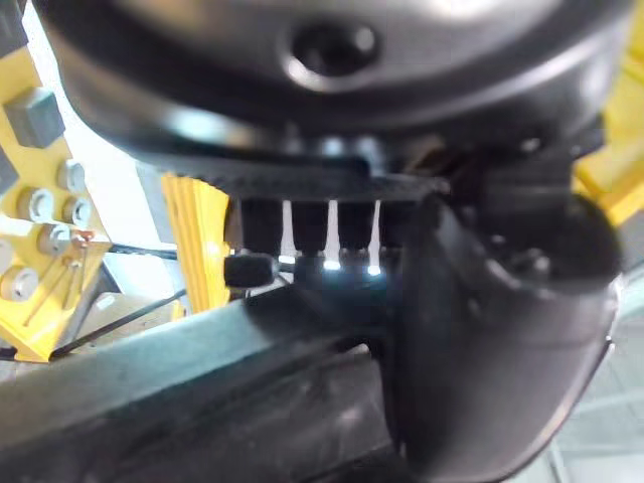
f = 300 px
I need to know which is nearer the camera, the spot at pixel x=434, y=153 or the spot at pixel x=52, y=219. The spot at pixel x=434, y=153 is nearer the lens.
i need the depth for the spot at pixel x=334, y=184 Roughly 62mm from the viewpoint.
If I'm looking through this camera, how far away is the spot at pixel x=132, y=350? Close to 68mm.
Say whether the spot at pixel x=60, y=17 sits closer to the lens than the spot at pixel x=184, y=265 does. yes
